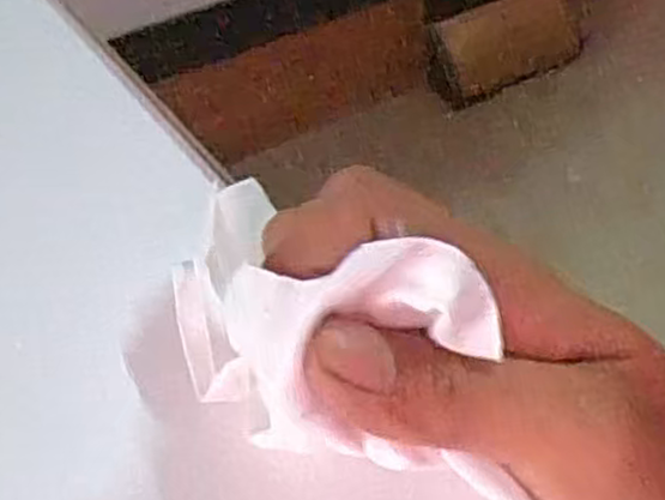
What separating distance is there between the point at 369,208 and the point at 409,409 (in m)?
0.042

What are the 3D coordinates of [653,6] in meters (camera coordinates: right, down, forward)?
(0.422, -0.320, 1.143)

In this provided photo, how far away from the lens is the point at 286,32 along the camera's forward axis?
3.202 ft

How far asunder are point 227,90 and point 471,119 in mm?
283

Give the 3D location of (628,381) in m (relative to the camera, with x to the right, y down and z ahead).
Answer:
(0.064, 0.029, 0.190)

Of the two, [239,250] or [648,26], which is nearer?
[239,250]

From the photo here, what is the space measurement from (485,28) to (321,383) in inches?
36.17

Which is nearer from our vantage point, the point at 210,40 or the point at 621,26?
the point at 210,40

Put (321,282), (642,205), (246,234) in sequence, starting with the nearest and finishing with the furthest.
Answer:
(321,282) < (246,234) < (642,205)

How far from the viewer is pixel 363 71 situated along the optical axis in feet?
3.280

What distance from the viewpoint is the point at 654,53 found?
107.0 centimetres

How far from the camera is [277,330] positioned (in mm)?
178

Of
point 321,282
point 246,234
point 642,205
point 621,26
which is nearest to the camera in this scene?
point 321,282

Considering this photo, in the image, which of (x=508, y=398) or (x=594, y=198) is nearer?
(x=508, y=398)

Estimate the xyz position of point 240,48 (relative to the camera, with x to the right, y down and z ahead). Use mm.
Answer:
(-100, -218, 965)

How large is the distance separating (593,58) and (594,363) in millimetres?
939

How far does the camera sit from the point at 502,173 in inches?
37.41

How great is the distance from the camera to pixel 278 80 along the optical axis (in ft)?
3.293

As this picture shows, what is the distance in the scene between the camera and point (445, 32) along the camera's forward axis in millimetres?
1017

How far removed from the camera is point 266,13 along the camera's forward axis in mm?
952

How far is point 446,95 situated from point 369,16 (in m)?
0.127

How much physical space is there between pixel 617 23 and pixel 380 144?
37.5 centimetres

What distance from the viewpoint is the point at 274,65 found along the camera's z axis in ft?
3.253
